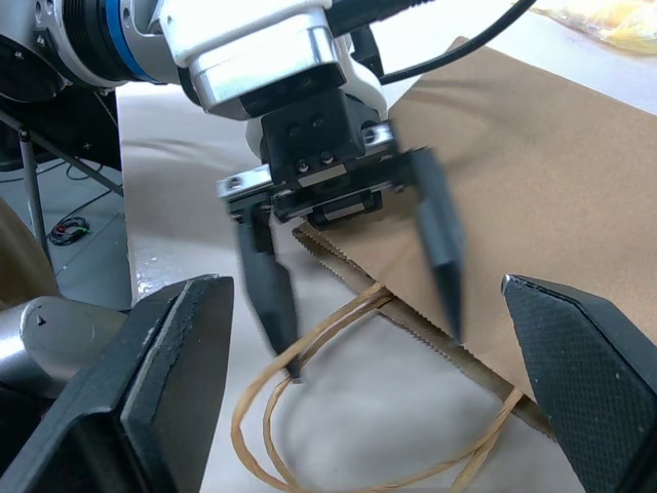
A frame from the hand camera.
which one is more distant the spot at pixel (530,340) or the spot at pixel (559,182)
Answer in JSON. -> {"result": "spot at pixel (559,182)"}
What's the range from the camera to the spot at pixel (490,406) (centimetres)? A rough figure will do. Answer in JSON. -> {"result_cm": 17}
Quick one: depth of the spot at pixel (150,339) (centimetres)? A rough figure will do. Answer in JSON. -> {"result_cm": 6}
